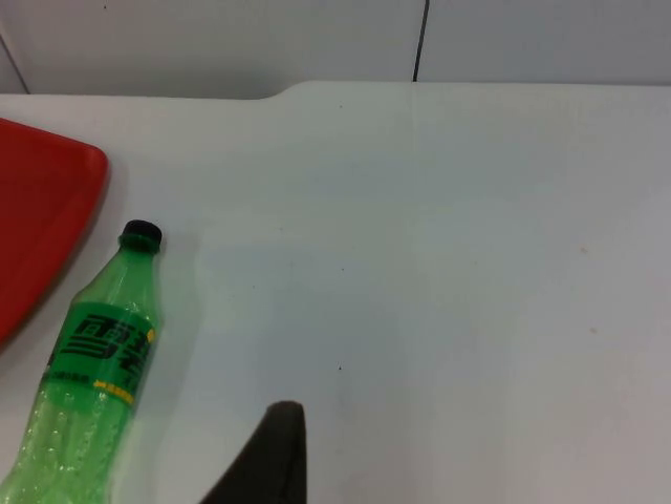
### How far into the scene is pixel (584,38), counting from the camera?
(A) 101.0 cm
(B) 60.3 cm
B

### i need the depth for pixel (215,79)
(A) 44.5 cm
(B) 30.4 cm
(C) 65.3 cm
C

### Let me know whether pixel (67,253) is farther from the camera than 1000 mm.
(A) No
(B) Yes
A

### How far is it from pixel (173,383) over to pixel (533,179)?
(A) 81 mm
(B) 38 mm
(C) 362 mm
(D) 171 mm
C

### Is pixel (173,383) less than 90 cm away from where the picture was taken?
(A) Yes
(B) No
A

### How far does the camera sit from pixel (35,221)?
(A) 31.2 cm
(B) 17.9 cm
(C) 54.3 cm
C

